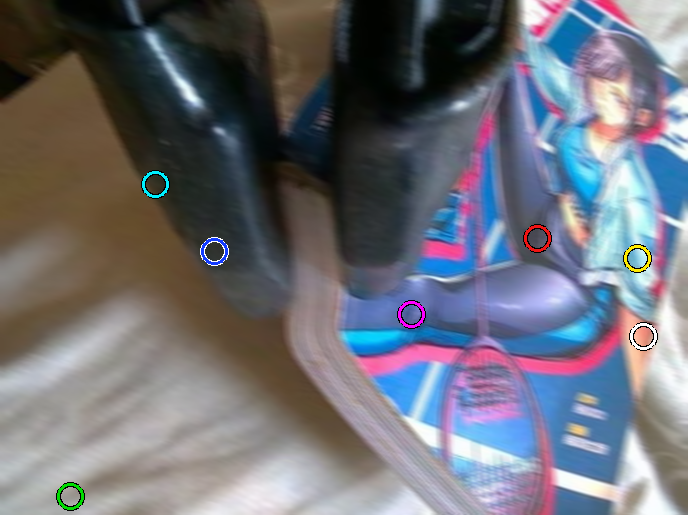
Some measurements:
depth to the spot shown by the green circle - 127 mm.
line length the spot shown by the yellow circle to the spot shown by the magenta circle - 123 mm.
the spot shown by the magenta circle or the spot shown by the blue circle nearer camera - The spot shown by the blue circle.
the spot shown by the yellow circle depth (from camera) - 206 mm.
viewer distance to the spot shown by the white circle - 196 mm.
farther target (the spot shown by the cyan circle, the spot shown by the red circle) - The spot shown by the red circle.
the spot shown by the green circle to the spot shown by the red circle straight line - 159 mm.
